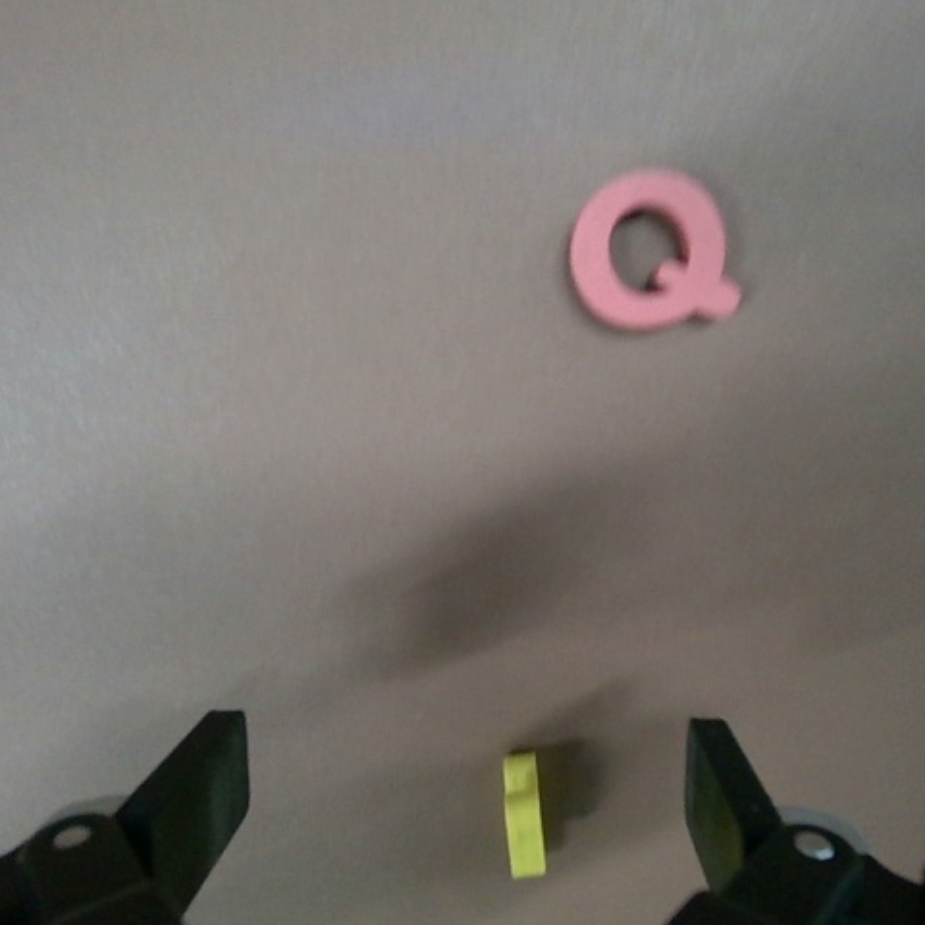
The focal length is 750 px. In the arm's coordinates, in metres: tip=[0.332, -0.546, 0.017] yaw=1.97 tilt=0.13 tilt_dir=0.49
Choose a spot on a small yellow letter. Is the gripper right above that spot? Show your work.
Small yellow letter: at (525, 812)
Spot straight below the gripper: (472, 694)
Gap right in the image ≈ 0.013 m
Gap up in the image ≈ -0.022 m
Image right, in the arm's axes = (cos(yaw), sin(yaw)) = (cos(1.97), sin(1.97)) = (-0.389, 0.921)
Image up, in the arm's axes = (-sin(yaw), cos(yaw)) = (-0.921, -0.389)
Move = gap right · image right + gap up · image up = 0.013 · (-0.389, 0.921) + (-0.022) · (-0.921, -0.389) = (0.015, 0.021) m
Goal = tip + move = (0.332, -0.546) + (0.015, 0.021) = (0.347, -0.525) m
Distance to move = √(0.015² + 0.021²) = 0.026 m
Lined up (within 0.02 m)? 0.026 ≥ 0.02, so no
